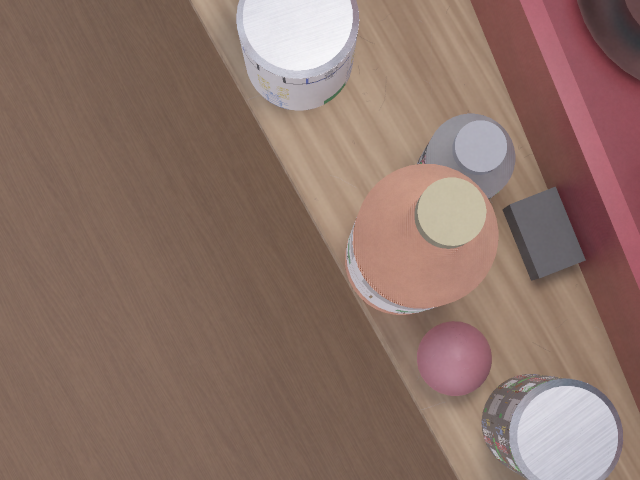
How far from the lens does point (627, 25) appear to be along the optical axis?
840mm

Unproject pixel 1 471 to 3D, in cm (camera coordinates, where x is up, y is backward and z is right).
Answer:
(-29.4, -156.4, -40.5)

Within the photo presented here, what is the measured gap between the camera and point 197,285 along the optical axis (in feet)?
5.205

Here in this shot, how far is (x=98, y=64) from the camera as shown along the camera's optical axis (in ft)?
5.281

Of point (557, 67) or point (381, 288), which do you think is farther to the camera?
point (557, 67)

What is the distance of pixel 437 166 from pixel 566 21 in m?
0.251

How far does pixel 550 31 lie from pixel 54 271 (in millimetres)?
996

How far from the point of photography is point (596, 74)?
0.845 m

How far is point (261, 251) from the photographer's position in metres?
1.591

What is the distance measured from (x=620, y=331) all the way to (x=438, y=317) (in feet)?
0.394

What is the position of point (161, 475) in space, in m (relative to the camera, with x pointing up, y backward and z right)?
(-0.300, -1.566, -0.202)

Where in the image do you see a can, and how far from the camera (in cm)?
(552, 428), 70.6 cm

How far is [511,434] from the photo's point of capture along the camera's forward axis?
2.325 feet

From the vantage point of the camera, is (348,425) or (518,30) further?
(348,425)

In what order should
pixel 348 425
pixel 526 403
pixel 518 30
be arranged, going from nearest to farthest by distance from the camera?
1. pixel 526 403
2. pixel 518 30
3. pixel 348 425

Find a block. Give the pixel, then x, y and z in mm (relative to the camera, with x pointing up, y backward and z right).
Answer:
(543, 234), at (4, -807, 147)

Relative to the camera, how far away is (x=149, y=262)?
5.211 feet

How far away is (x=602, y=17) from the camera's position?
83.5 centimetres

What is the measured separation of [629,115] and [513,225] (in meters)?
0.114
